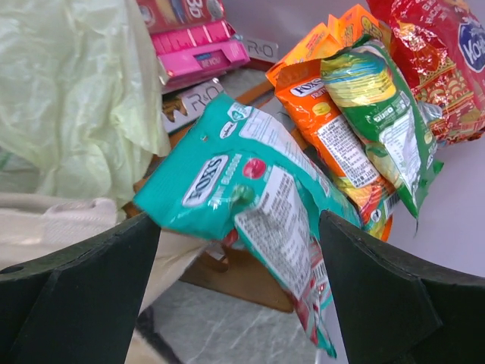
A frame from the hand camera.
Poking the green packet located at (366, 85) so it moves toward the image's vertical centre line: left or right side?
right
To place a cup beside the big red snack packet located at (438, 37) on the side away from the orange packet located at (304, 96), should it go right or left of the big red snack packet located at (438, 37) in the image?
right
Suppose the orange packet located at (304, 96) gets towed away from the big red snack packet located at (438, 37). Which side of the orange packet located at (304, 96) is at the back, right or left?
right
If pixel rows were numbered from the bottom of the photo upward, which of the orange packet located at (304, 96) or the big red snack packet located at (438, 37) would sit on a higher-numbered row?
the big red snack packet
